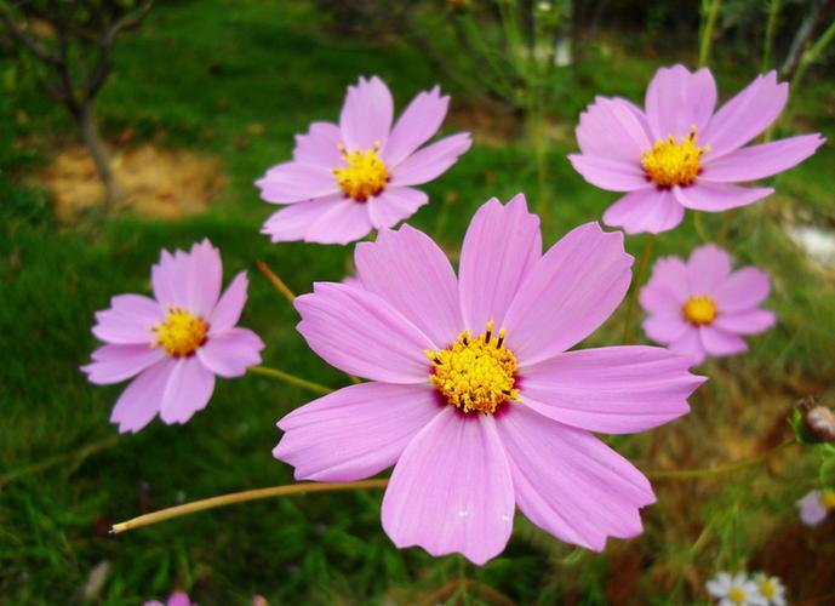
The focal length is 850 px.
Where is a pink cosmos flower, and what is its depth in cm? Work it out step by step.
Location: (484, 387)
Edge pixels: (298, 329), (684, 412)
Apparent span = sqrt((684 - 298)^2 + (412 - 329)^2) = 395 px
Physical span: about 7.3 cm
Distance = focal length * physical span / apparent span = 850 * 7.3 / 395 = 15.7 cm
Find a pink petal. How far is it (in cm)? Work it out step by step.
Location: (611, 388)
Edge pixels: (521, 390), (703, 381)
Apparent span = sqrt((703 - 521)^2 + (390 - 381)^2) = 182 px
Physical span: about 3.3 cm
Distance = focal length * physical span / apparent span = 850 * 3.3 / 182 = 15.4 cm
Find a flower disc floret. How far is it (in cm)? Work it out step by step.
Location: (475, 372)
Edge pixels: (433, 369), (515, 376)
Apparent span = sqrt((515 - 433)^2 + (376 - 369)^2) = 82 px
Physical span: about 1.6 cm
Distance = focal length * physical span / apparent span = 850 * 1.6 / 82 = 16.6 cm
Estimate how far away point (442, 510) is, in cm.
15.0
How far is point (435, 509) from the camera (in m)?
0.150
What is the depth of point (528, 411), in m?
0.166
